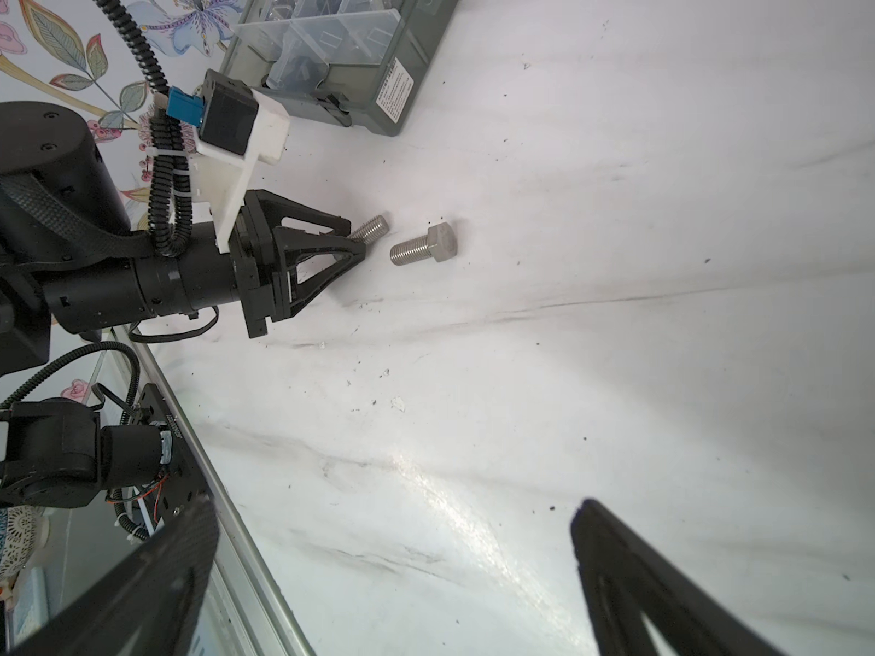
On the wrist cam picture, the silver bolt at pixel (438, 244) is away from where the fingers aim, vertically, by 14 mm up.
The silver bolt at pixel (438, 244) lies to the gripper's right.
Only counting the approach direction, the silver bolt at pixel (438, 244) is forward of the fingertip plane by 176 mm.
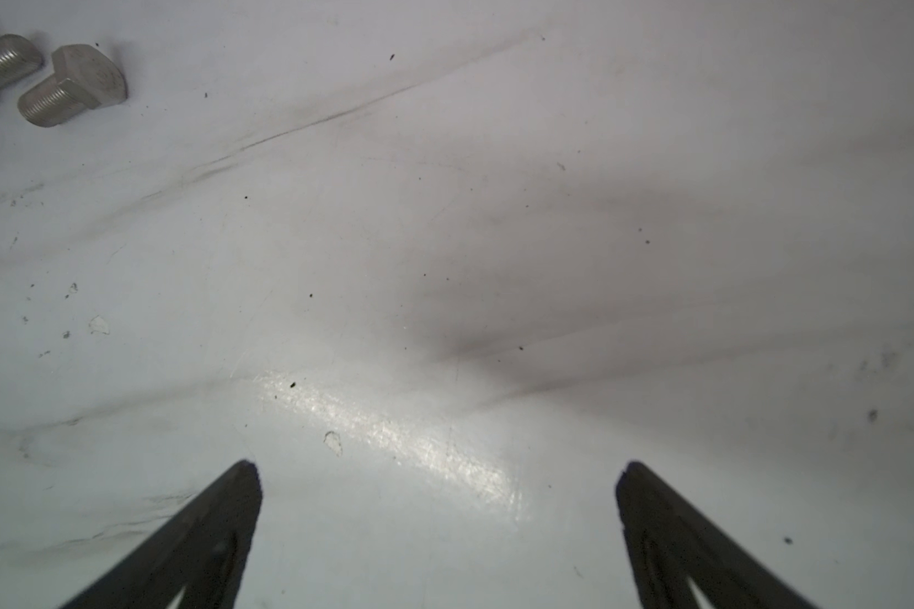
On the wrist cam picture, the long silver hex-head bolt at pixel (86, 84) is away from where the fingers aim, vertically, by 84 mm up.
The long silver hex-head bolt at pixel (86, 84) lies to the gripper's left.
Only counting the approach direction, the silver screw at pixel (9, 58) is forward of the fingertip plane by 146 mm.
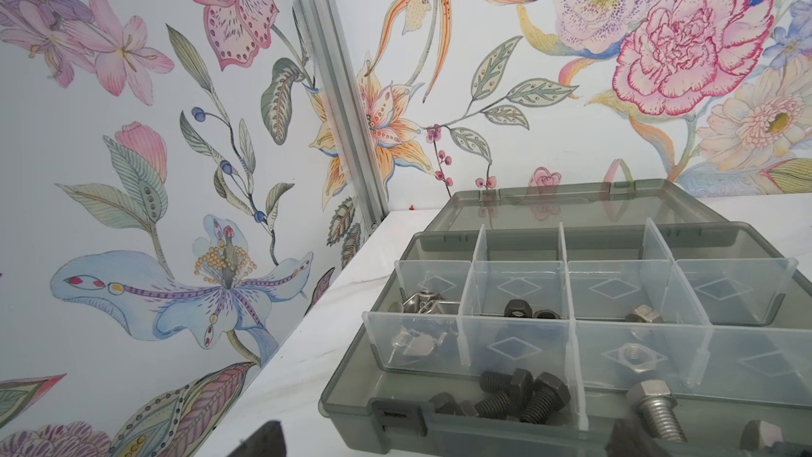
The long silver hex-head bolt at pixel (650, 398) lies to the gripper's right.
Only counting the approach direction, the smoky-grey translucent plastic organiser box at pixel (758, 349) is forward of the fingertip plane by 76 mm.
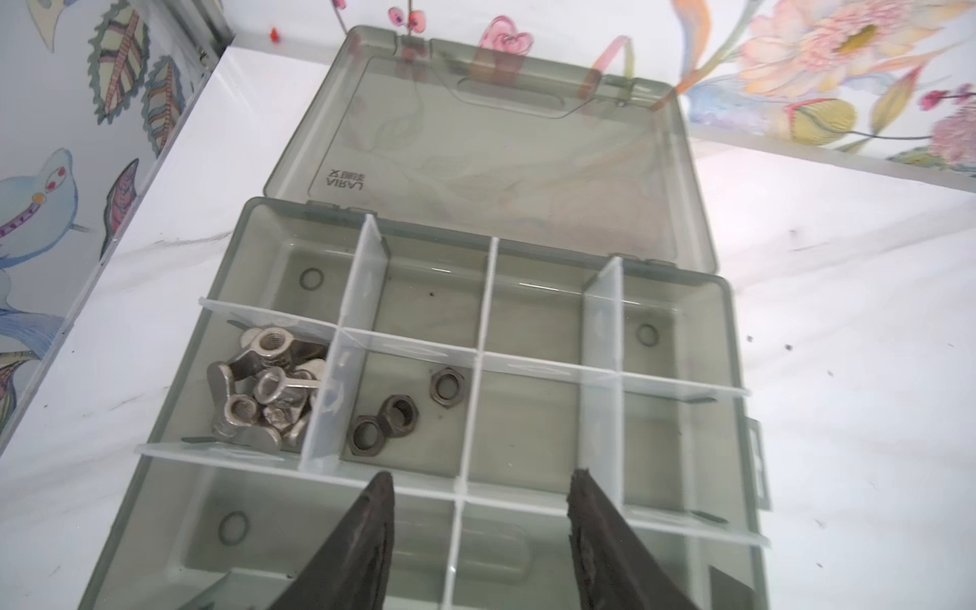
The smoky-grey translucent plastic organiser box at pixel (540, 288) lies to the gripper's right.
Only counting the approach direction, the black nut at pixel (398, 416) is forward of the fingertip plane by 97 mm.
